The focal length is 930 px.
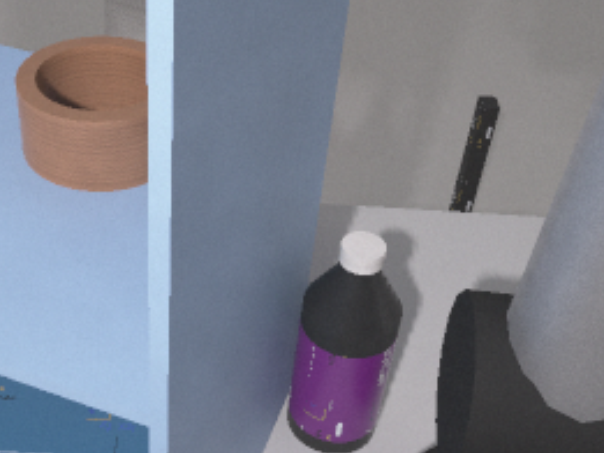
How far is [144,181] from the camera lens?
0.542 metres

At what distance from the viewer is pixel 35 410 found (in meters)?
0.628

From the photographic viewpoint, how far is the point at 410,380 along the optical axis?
30.95 inches

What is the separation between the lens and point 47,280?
1.545 ft

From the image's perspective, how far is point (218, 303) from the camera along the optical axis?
17.49 inches
